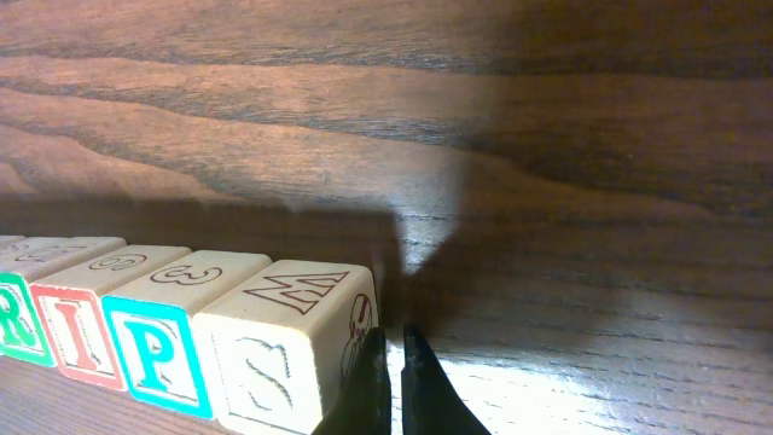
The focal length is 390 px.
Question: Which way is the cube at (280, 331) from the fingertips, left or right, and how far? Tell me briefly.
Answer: I'd say 0.8 inches left.

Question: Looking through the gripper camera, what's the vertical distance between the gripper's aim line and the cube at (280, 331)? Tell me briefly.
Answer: That's 0.7 inches up, gripper frame.

